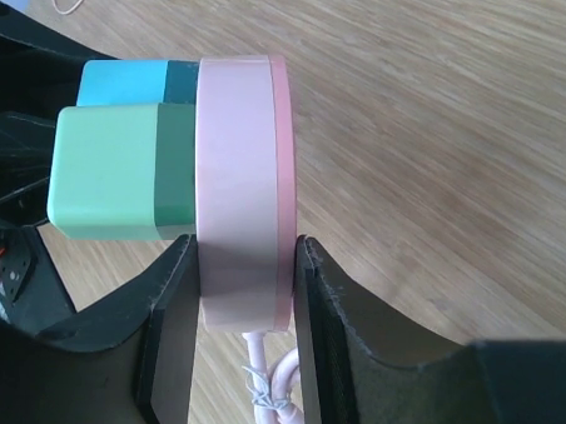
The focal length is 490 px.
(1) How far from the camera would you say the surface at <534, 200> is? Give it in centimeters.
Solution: 22.9 centimeters
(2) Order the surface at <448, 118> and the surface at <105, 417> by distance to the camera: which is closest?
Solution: the surface at <105, 417>
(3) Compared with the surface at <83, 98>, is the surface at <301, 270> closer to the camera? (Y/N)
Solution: Y
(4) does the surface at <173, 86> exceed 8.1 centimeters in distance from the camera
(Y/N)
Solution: Y
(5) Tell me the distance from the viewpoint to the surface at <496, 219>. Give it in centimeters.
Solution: 23.8 centimeters
